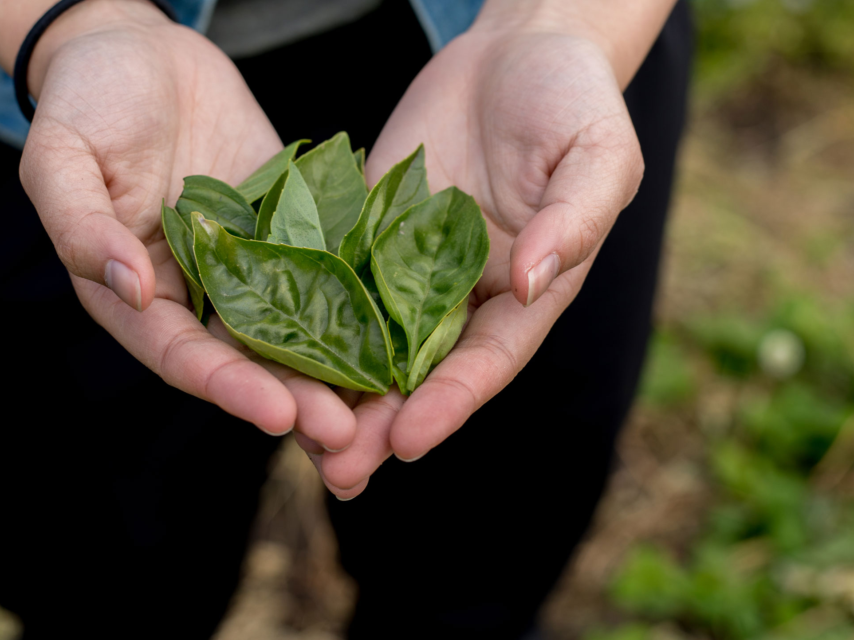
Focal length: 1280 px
Q: Tell me the width of the handful of basil leaf at [332, 264] in the real world.
A: My estimate is 10.2 cm.
